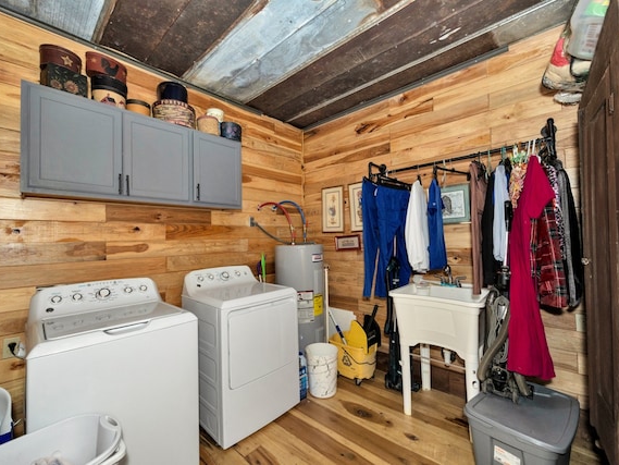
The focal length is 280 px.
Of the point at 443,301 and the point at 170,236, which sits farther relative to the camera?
the point at 170,236

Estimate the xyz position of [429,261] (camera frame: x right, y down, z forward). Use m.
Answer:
(0.88, 0.22, 2.13)

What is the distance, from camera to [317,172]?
3.12 m

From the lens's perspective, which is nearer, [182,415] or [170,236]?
[182,415]

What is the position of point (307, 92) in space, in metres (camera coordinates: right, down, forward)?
(-0.02, -1.22, 2.46)

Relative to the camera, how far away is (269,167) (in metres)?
2.86

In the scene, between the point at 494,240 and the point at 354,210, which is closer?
the point at 494,240

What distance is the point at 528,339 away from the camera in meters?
1.48

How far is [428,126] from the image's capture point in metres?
2.35

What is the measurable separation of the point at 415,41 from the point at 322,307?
7.07 ft

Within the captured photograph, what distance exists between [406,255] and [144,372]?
6.23ft

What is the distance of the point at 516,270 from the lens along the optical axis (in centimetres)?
157

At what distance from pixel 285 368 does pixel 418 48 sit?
2.39 m

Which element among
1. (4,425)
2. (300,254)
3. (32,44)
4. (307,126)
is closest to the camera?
(4,425)

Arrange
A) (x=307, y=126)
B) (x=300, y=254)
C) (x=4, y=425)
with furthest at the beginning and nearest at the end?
(x=307, y=126) → (x=300, y=254) → (x=4, y=425)

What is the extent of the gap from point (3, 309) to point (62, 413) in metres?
0.82

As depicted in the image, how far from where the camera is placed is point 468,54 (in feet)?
6.75

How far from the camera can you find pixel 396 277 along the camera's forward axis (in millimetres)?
2298

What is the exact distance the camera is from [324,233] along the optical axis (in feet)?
9.92

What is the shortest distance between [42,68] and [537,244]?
2852 millimetres

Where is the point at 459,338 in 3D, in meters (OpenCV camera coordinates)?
(0.90, 0.63, 1.73)

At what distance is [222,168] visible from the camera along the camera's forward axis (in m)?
2.18

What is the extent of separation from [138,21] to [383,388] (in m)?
3.02
